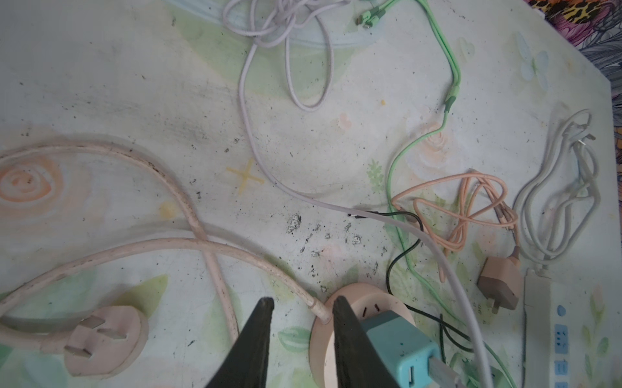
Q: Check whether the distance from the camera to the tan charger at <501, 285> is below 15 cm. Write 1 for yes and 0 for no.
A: 0
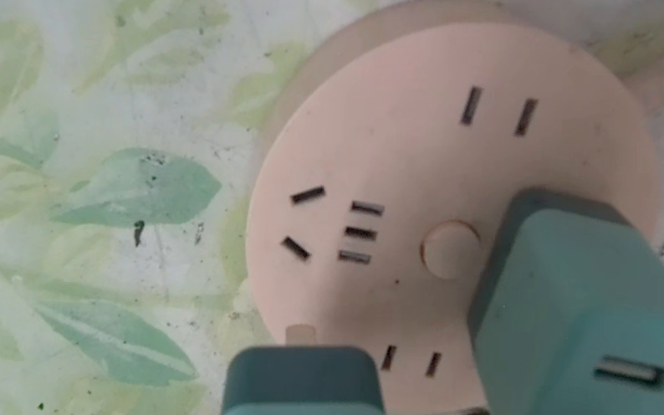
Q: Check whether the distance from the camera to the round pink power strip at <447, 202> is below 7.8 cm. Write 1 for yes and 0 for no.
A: 0
